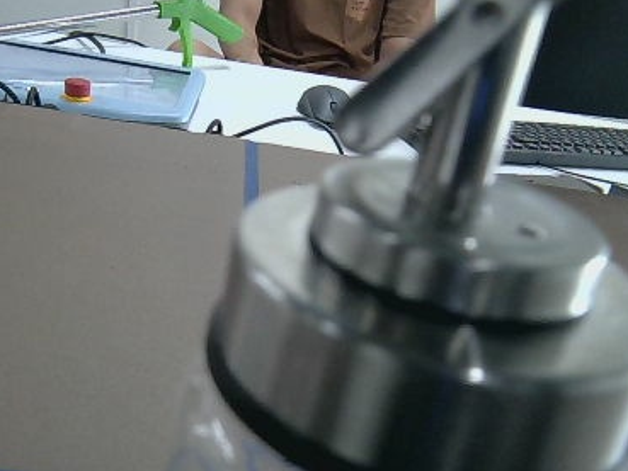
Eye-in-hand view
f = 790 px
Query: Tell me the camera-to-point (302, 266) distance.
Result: ~8.2 centimeters
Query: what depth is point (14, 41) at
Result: ~103.6 centimeters
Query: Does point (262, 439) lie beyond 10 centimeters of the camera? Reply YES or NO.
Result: NO
